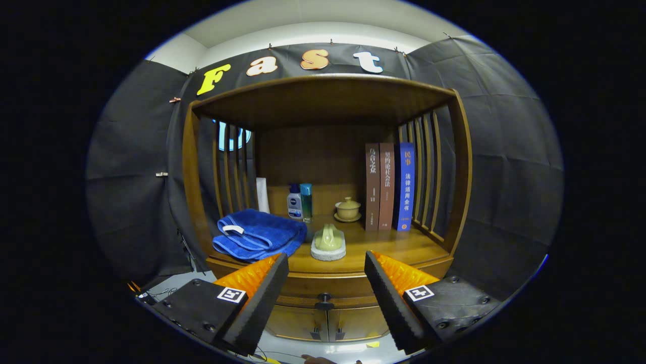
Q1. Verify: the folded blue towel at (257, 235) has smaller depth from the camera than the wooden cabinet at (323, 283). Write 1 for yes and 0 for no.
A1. 0

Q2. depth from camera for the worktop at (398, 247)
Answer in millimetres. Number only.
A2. 325

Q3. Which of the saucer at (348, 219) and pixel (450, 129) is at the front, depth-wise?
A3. saucer at (348, 219)

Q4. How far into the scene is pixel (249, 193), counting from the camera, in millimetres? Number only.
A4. 514

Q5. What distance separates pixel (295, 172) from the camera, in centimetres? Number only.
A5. 58.6

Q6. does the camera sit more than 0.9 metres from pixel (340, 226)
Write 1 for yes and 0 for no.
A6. 0

